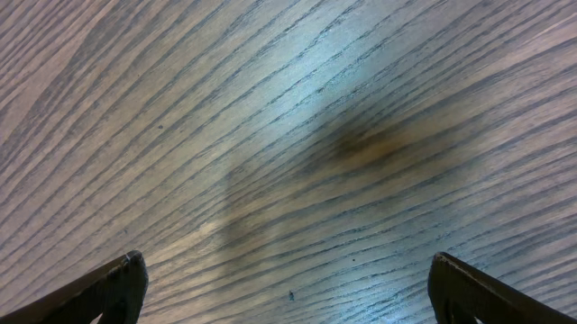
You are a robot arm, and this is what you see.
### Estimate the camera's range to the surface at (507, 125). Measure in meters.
Roughly 0.119 meters

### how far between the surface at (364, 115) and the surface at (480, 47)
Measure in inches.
Roughly 2.0 inches

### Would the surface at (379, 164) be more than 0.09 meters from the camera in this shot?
Yes

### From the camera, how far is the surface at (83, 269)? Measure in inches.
Roughly 7.0 inches

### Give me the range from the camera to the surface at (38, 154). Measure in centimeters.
Roughly 17.2 centimeters

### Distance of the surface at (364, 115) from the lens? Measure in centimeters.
Roughly 13.0 centimeters

